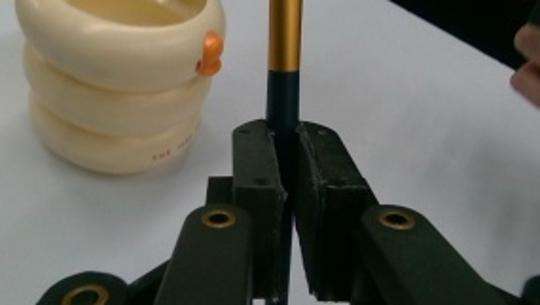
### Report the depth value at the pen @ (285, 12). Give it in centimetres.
The depth is 8.3 centimetres.

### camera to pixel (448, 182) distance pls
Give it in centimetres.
The camera is 33.8 centimetres from pixel (448, 182).

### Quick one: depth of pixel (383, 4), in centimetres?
Roughly 51.9 centimetres from the viewpoint.

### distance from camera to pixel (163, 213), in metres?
Depth: 0.236 metres.

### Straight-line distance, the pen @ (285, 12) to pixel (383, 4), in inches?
Somewhere around 19.0 inches.

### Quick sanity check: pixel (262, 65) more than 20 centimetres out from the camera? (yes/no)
yes

